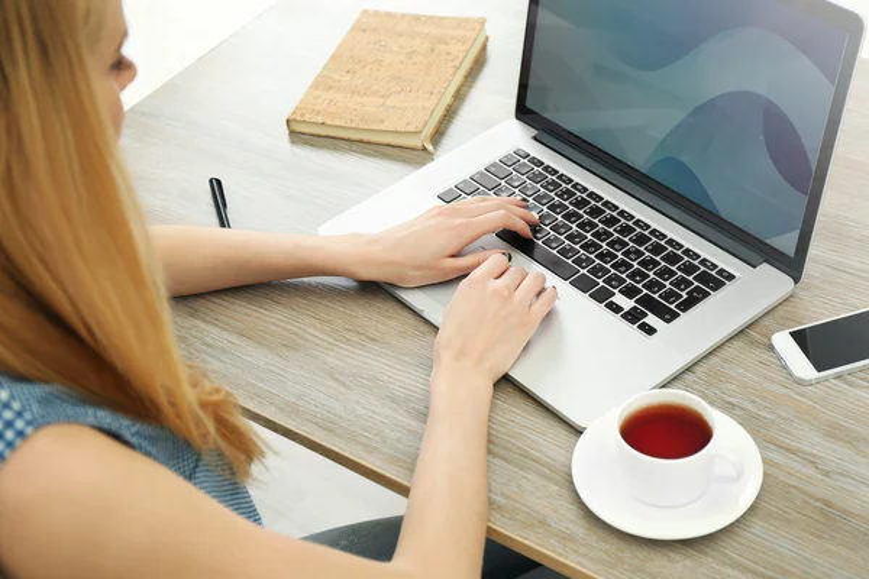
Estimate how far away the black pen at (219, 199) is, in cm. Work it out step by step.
Edge pixels: (214, 177), (225, 228)
Real size parallel to the image plane ≈ 6.3 cm
Size in pixels = √((225 − 214)² + (228 − 177)²) = 52 px
Focal length ≈ 1000 px
Depth = focal length × real size ÷ size in pixels = 1000 × 6.3 ÷ 52 = 121.2 cm
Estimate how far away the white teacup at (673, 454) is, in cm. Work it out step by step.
Edge pixels: (666, 389), (666, 507)
Real size parallel to the image plane ≈ 9.7 cm
Size in pixels = 507 − 389 = 118 px
Depth = focal length × real size ÷ size in pixels = 1000 × 9.7 ÷ 118 = 82.2 cm
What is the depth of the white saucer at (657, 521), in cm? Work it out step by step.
Edge pixels: (572, 480), (764, 472)
Real size parallel to the image plane ≈ 16.3 cm
Size in pixels = √((764 − 572)² + (480 − 472)²) = 192 px
Depth = focal length × real size ÷ size in pixels = 1000 × 16.3 ÷ 192 = 84.9 cm
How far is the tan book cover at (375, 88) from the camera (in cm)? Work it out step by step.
Edge pixels: (288, 128), (484, 19)
Real size parallel to the image plane ≈ 30.2 cm
Size in pixels = √((484 − 288)² + (128 − 19)²) = 224 px
Depth = focal length × real size ÷ size in pixels = 1000 × 30.2 ÷ 224 = 134.8 cm
